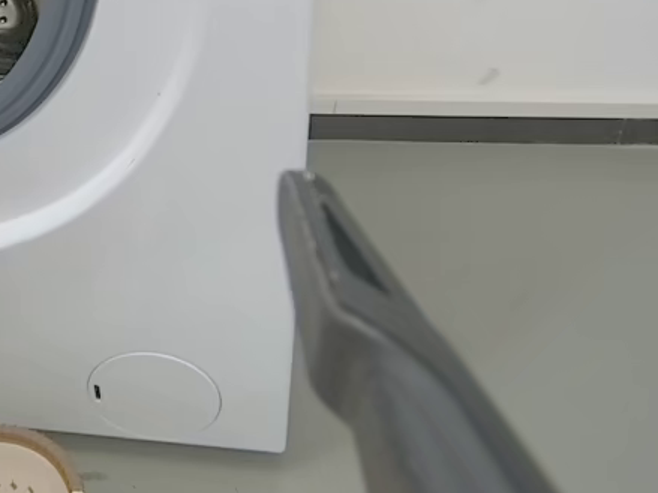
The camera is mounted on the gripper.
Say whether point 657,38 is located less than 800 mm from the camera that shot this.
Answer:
Nope.
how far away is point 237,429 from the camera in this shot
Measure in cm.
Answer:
66.8
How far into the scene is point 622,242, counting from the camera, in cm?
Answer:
102.5
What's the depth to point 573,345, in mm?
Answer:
878
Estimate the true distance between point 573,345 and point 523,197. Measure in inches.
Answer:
10.6
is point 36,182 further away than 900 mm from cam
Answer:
Nope.
